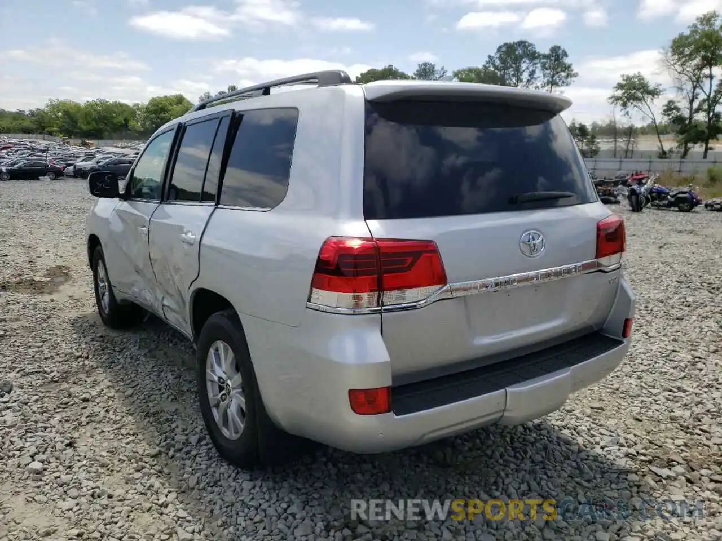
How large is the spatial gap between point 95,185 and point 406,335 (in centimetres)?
333

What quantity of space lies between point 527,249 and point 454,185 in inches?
17.4

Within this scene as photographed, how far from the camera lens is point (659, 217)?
17.2m

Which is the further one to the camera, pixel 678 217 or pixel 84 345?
pixel 678 217

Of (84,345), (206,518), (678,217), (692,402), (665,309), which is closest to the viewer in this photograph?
(206,518)

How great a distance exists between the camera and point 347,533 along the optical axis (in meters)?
2.58

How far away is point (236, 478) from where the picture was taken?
118 inches

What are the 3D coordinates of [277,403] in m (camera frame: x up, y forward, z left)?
(-0.60, 2.53, 0.37)

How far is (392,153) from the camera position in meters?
2.42

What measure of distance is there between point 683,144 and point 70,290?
5743cm

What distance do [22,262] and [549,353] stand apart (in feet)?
28.8

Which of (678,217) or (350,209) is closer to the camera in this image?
(350,209)

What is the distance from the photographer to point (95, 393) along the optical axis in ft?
13.4

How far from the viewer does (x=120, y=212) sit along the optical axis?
4578 millimetres

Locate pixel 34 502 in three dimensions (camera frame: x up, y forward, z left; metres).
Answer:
(-1.17, 2.84, 1.65)

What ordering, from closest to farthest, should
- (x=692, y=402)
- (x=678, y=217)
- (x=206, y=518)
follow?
(x=206, y=518) < (x=692, y=402) < (x=678, y=217)

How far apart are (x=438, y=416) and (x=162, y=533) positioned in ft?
4.71

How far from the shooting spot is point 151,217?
12.9ft

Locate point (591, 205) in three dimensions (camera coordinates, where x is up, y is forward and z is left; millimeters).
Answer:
(344, 2967, -1221)

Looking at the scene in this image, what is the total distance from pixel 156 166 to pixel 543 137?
9.28ft

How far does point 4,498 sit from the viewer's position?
2867 mm

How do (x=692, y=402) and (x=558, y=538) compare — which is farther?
(x=692, y=402)

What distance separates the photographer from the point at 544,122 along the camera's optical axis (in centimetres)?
294
